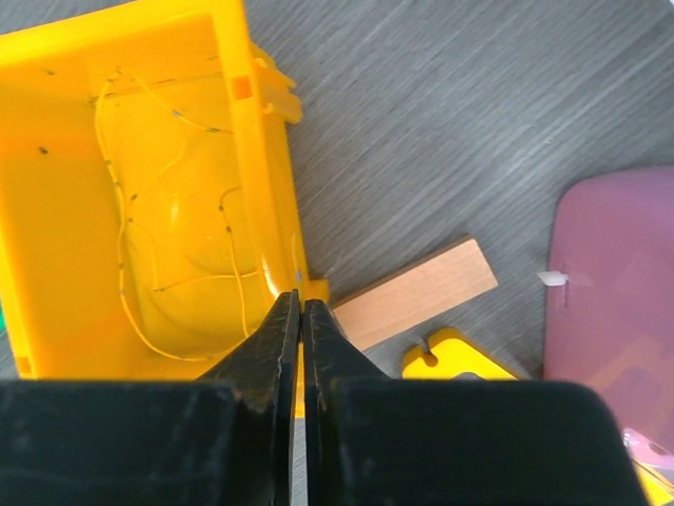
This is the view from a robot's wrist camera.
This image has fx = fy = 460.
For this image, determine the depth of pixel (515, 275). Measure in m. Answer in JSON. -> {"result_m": 0.224}
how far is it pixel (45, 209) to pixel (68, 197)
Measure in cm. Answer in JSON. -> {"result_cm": 1.5}
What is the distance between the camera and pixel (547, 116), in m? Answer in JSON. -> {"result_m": 0.209}
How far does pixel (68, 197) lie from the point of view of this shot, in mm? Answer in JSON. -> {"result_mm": 203}
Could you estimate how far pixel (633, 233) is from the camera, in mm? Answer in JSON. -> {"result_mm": 161}
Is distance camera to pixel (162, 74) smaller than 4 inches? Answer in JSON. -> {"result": false}
